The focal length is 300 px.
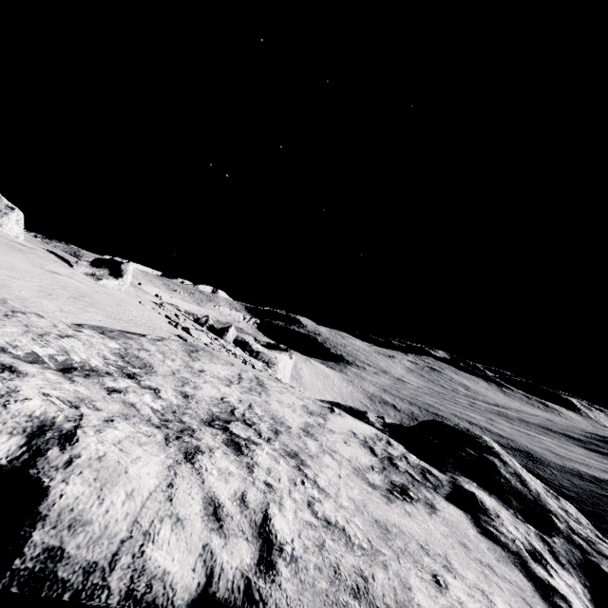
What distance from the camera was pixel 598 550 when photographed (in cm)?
933

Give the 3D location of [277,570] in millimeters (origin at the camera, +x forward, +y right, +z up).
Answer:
(3803, -327, -3333)

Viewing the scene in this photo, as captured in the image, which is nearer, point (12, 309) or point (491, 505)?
point (12, 309)

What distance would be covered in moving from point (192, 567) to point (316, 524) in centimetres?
229

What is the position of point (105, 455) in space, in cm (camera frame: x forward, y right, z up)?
(341, -222, -170)

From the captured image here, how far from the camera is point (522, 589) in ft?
21.1

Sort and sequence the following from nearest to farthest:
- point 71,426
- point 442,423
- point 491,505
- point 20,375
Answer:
1. point 71,426
2. point 20,375
3. point 491,505
4. point 442,423

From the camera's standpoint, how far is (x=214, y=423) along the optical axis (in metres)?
6.92

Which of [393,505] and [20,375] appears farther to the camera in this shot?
[393,505]

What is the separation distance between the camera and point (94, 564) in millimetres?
2840

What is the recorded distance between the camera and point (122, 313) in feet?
50.0

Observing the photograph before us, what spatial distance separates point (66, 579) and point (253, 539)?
6.59ft

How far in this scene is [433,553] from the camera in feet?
19.7

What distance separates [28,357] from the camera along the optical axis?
5.05m

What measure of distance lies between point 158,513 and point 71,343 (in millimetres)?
4710

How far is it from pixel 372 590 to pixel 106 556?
3.55m

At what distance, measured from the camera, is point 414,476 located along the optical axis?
926 cm

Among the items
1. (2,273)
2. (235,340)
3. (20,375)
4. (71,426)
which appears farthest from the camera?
(235,340)

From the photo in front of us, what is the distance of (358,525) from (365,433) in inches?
228

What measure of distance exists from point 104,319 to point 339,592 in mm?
12259

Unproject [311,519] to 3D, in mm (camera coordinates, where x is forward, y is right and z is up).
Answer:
(4969, 116, -3517)

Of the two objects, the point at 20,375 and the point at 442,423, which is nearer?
the point at 20,375

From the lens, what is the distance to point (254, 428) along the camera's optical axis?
7398 mm
